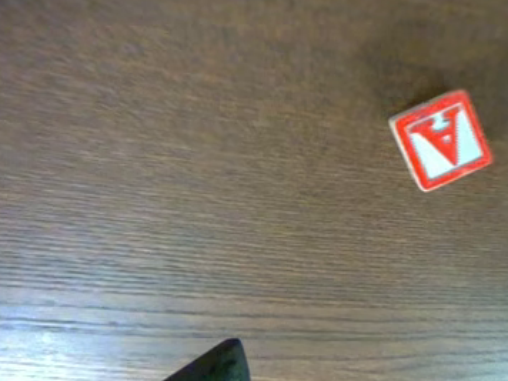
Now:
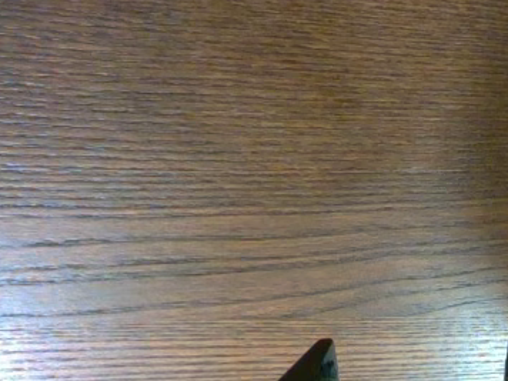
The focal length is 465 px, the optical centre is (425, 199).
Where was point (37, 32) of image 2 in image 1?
[264, 203]
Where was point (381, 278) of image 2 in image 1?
[433, 352]
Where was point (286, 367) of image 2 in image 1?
out of view
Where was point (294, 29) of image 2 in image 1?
[396, 203]
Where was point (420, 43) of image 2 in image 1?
[467, 212]
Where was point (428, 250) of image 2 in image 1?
[465, 335]
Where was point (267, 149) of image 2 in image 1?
[373, 268]
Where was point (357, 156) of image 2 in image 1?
[425, 275]
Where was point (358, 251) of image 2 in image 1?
[421, 333]
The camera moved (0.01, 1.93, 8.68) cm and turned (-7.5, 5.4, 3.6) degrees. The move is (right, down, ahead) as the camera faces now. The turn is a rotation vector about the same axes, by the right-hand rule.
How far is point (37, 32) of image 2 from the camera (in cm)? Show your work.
In image 1: (264, 203)
Lens distortion: small
With the camera's turn undone = (264, 203) rotated by (7.5, -5.4, -3.6) degrees = (211, 153)
Disparity in x = 211 − 37 = 174 px
Pixels from centre = 211 − 425 = -214 px
Depth = (focal length × move right − pixels from centre × move ahead) / disparity = (465 × 0.01 − (-214) × 8.68) / 174 = (4.65 − (-1857.52)) / 174 = 1862.17 / 174 = 10.7 cm
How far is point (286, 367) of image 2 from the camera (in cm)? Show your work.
In image 1: out of view, so can't triangulate
Estimated depth ≈ 14.6 cm
